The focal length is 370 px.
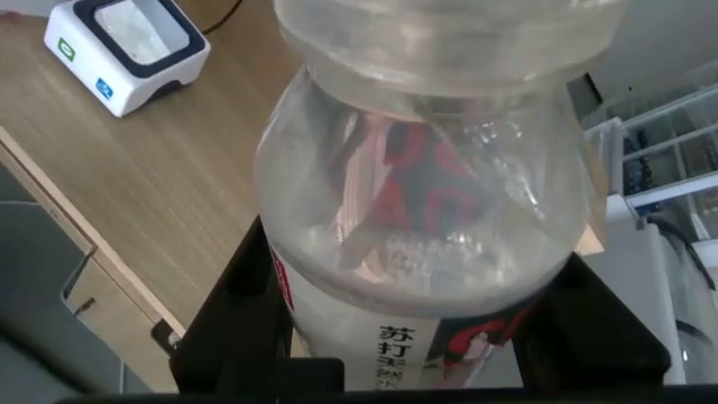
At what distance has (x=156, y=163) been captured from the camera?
0.390 m

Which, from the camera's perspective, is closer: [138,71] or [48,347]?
[138,71]

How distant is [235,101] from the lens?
0.482 m

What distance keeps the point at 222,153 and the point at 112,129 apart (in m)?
0.116

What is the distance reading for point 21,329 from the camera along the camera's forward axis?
783 millimetres

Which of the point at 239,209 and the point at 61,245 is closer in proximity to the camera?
the point at 239,209

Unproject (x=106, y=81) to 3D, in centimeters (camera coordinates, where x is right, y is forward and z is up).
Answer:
(-24.1, 34.8, 11.4)

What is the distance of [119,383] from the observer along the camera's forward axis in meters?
0.865

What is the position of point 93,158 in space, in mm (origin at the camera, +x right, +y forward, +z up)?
(-256, 352, 40)

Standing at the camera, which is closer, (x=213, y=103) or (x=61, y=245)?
(x=213, y=103)

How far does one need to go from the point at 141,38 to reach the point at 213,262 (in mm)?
240

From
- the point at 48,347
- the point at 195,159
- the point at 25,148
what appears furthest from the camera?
the point at 48,347

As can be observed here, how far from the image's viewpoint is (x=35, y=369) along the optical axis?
2.564ft

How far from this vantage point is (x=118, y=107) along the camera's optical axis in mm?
361

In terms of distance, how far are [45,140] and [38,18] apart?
0.433 feet

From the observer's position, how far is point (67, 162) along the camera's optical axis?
338 mm

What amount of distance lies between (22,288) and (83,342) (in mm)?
176

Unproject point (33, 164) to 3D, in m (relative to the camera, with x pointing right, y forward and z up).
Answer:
(-0.288, 0.321, 0.031)

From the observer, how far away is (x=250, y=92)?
0.503 m

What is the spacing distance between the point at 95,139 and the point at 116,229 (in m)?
0.094

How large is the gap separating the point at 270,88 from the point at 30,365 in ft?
2.685

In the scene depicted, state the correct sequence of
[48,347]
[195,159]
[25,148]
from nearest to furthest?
[25,148], [195,159], [48,347]

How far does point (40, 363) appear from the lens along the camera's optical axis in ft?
2.588
